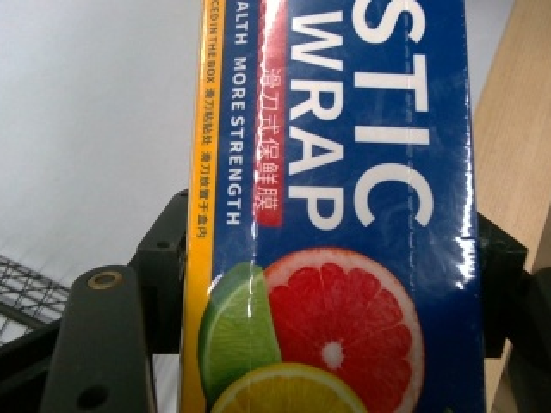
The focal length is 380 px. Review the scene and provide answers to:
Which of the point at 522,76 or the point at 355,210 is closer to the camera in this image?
the point at 355,210

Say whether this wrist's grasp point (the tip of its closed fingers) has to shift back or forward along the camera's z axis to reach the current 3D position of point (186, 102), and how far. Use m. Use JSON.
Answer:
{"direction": "forward", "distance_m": 0.120}

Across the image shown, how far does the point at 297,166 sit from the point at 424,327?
38 mm

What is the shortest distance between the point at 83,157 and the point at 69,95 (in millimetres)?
42

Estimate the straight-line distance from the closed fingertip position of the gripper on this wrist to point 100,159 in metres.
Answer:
0.161

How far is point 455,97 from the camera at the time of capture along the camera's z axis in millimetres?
74

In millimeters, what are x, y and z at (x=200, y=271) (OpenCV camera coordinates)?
(-14, 12, 71)

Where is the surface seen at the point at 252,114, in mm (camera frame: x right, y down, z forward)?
(-5, -18, 75)

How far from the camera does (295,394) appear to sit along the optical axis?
67 mm

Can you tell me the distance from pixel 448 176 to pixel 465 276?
1.9 cm

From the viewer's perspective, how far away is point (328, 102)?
0.244 feet

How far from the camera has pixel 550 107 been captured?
266mm

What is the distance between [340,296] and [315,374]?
0.014m

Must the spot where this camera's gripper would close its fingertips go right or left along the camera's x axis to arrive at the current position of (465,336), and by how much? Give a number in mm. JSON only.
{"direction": "right", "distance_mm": 25}

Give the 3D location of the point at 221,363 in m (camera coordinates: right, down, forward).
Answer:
(-0.010, 0.029, 0.068)

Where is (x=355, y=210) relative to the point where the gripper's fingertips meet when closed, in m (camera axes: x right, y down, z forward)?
(0.006, -0.001, -0.041)

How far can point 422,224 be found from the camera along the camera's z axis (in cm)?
7.0

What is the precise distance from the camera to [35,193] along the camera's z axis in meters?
0.216

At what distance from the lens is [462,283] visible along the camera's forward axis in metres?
0.069

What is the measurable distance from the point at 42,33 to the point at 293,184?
246mm

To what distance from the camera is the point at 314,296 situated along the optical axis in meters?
0.069

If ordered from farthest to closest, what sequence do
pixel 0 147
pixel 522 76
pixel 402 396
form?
1. pixel 522 76
2. pixel 0 147
3. pixel 402 396

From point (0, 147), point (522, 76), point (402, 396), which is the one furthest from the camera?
point (522, 76)

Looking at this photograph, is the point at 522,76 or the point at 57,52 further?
the point at 522,76

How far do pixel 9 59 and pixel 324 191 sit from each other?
25.3 cm

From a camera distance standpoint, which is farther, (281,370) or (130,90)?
(130,90)

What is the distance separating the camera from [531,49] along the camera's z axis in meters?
0.274
